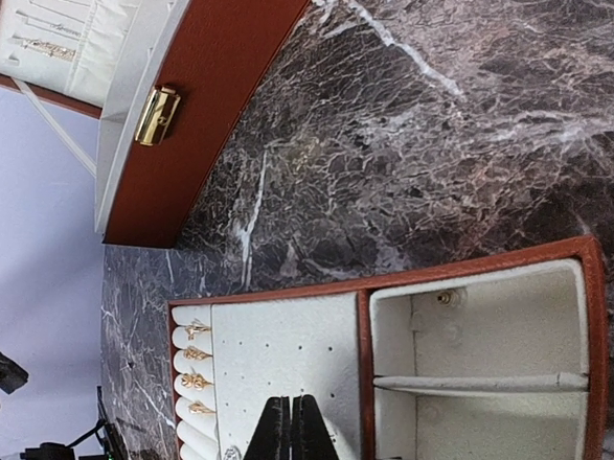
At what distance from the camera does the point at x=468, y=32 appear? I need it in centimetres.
approx. 9.7cm
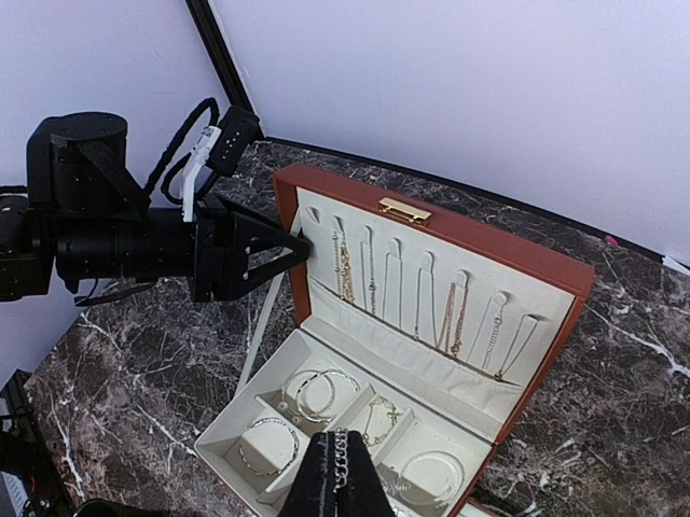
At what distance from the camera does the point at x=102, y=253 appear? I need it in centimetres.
approx. 23.2cm
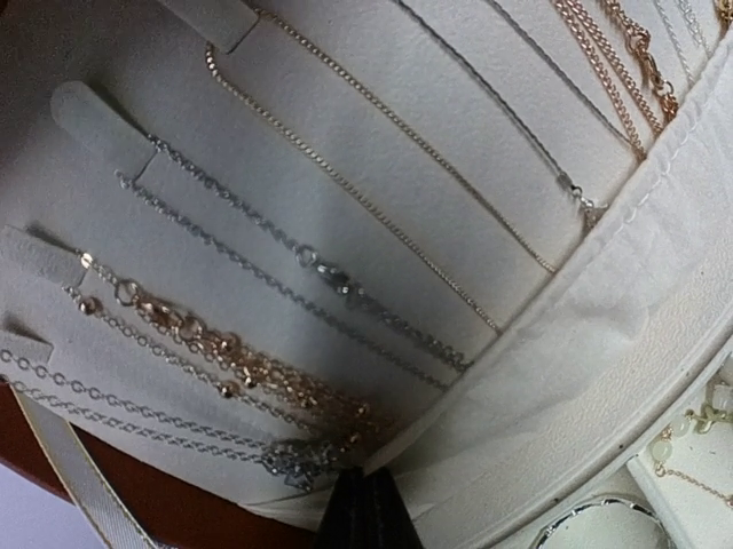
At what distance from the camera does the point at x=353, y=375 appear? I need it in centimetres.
approx. 8.2cm
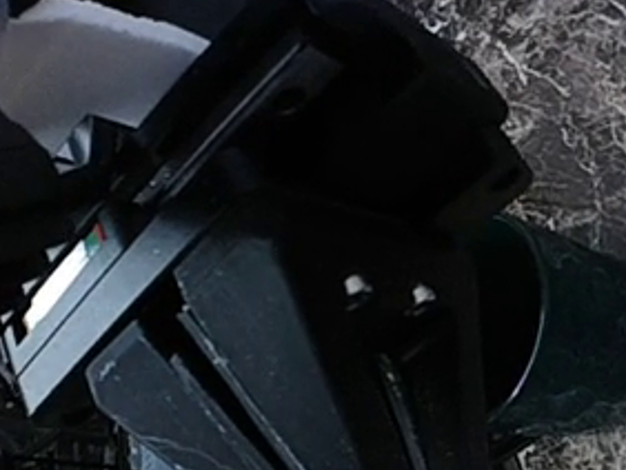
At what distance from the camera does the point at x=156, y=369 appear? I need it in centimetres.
approx. 11.7cm
